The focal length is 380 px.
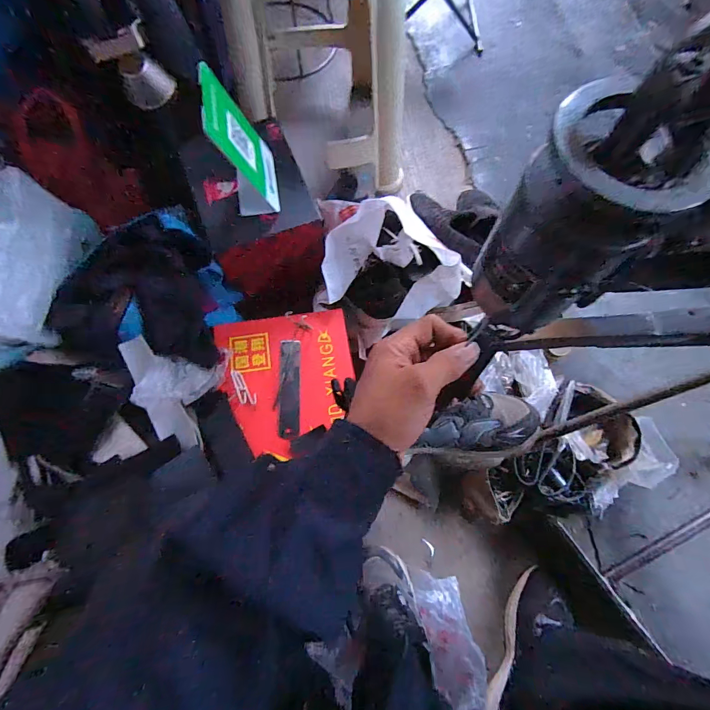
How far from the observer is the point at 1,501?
545 mm

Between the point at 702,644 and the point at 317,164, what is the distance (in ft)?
3.850

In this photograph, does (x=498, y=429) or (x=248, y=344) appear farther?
(x=248, y=344)

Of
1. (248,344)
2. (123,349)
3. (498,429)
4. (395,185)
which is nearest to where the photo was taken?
(498,429)

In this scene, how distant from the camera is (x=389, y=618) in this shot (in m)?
0.545

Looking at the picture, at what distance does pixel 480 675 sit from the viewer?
0.538 m

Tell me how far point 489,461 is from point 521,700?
42.7cm

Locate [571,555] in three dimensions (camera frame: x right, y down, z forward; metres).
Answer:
(0.347, 0.322, 0.587)

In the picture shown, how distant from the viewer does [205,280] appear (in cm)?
59.9

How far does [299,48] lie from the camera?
0.889m

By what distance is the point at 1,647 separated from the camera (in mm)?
397

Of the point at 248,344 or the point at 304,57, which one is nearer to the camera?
the point at 248,344

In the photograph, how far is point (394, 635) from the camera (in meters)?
0.535

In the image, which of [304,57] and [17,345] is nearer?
[17,345]

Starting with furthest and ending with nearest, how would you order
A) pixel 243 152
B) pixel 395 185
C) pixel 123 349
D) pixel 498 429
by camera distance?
1. pixel 395 185
2. pixel 123 349
3. pixel 243 152
4. pixel 498 429

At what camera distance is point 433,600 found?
0.604 m

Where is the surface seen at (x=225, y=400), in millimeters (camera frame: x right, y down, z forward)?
(-200, 71, 588)

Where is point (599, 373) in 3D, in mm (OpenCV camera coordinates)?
(483, 39, 730)

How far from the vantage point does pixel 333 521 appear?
59.5cm

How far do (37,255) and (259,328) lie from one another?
322 millimetres

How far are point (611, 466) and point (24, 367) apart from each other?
91.0 centimetres

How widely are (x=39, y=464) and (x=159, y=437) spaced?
0.193 meters

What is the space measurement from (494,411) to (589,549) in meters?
0.472
